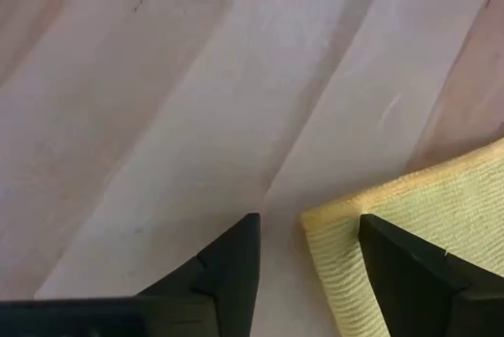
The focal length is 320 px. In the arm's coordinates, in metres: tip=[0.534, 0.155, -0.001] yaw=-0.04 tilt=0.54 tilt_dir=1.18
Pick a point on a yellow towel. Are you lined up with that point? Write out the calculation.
Yellow towel: at (501, 204)
Going straight down, the gripper lands at: (318, 228)
Offset right in the picture: about 0.072 m
Offset up in the picture: about 0.009 m
Picture right, in the arm's axes = (cos(yaw), sin(yaw)) = (cos(-0.04), sin(-0.04)) = (0.999, -0.040)
Picture up, in the arm's axes = (-sin(yaw), cos(yaw)) = (0.040, 0.999)
Move = offset right * picture right + offset up * picture up = 0.072 * (0.999, -0.040) + 0.009 * (0.040, 0.999) = (0.072, 0.006) m
New position = tip + move = (0.534, 0.155) + (0.072, 0.006) = (0.606, 0.161) m
Distance to move = sqrt(0.072^2 + 0.006^2) = 0.072 m
Lined up (within 0.02 m)? 0.072 >= 0.02, so no
